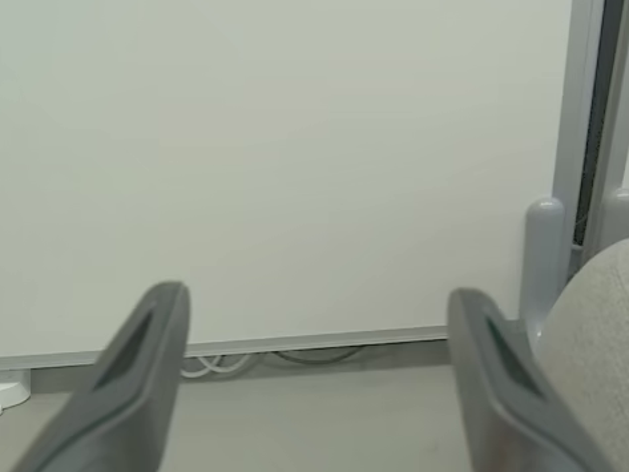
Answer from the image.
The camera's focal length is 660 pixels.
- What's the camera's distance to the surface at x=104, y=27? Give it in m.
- ~0.603 m.
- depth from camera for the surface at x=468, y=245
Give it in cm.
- ~71.5 cm.
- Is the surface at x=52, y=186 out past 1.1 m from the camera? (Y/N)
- N.
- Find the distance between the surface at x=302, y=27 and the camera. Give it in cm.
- ~60.1 cm.
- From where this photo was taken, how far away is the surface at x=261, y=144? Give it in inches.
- ~25.9 in.
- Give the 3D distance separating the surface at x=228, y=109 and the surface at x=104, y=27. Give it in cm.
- ~13.2 cm.
